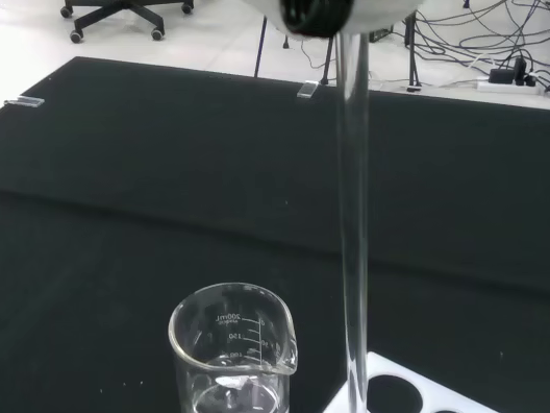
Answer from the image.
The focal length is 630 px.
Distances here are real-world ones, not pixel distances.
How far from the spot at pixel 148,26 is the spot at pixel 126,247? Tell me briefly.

Around 279.4 cm, point to point.

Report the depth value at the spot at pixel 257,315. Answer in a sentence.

It's about 37.6 cm away.

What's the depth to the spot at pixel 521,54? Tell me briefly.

About 268.2 cm from the camera.

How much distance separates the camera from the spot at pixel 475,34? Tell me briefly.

About 303.1 cm from the camera.

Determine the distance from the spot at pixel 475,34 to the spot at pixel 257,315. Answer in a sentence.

It comes to 294.6 cm.

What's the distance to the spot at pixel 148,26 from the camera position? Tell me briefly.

314.2 cm.

